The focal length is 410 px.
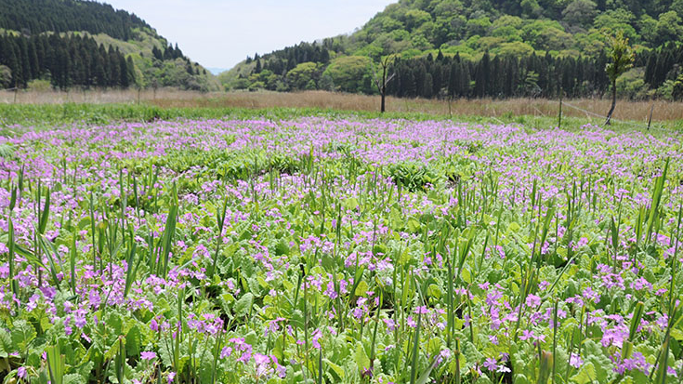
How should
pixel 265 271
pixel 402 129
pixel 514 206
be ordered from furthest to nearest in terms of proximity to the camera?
pixel 402 129 → pixel 514 206 → pixel 265 271

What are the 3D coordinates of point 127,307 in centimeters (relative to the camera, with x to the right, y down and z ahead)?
(-110, 59, 208)

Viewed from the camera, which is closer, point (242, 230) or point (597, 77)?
point (242, 230)

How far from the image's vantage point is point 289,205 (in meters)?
4.33

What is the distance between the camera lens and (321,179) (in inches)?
209

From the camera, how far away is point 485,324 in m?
2.11

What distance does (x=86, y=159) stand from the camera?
261 inches

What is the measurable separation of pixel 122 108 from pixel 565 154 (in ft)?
56.9

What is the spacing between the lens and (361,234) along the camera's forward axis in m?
3.32

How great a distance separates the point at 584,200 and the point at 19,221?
5528 mm

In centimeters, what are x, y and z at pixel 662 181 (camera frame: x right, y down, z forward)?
(197, -6, 261)

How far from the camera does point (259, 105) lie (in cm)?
2838

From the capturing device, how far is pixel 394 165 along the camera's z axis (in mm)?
6315

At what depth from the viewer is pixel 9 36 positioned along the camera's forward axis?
245 feet

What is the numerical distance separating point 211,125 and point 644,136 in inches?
526

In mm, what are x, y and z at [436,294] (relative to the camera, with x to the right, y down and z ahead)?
(576, 624, 2546)

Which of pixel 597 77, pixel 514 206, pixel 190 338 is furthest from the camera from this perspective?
pixel 597 77

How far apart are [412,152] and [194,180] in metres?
4.26

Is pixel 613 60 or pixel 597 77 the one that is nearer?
pixel 613 60

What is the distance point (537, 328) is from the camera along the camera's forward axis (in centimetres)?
211

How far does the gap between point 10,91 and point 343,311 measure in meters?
38.2

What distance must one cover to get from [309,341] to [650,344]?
1.60 metres

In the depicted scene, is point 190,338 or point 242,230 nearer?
point 190,338
